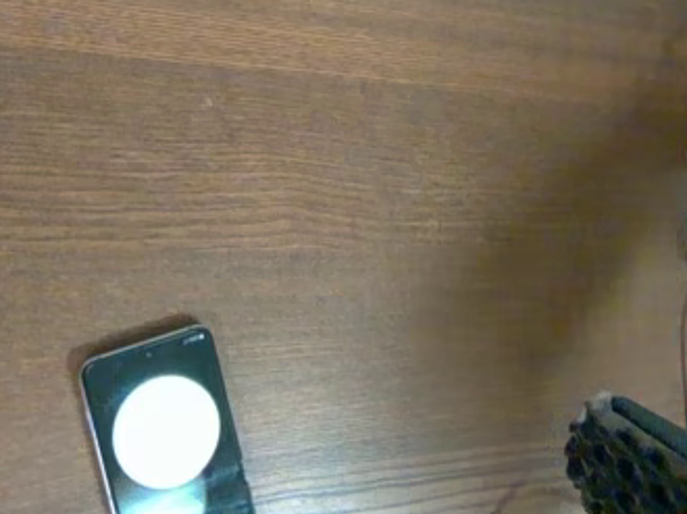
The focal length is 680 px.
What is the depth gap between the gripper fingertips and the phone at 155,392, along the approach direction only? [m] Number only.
0.196
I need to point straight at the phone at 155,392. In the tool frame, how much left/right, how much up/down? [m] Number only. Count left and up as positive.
0.063, -0.176
